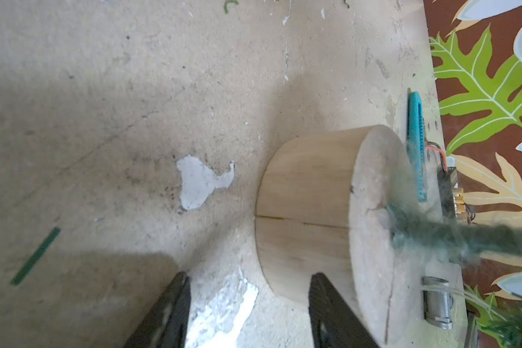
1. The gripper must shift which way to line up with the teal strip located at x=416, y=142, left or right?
right
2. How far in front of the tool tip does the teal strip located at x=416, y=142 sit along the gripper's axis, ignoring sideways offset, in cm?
approx. 22.1 cm
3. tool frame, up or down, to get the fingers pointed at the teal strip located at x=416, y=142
down
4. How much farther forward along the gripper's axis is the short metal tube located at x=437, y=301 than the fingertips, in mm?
approx. 123 mm
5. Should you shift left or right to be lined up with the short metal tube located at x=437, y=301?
right
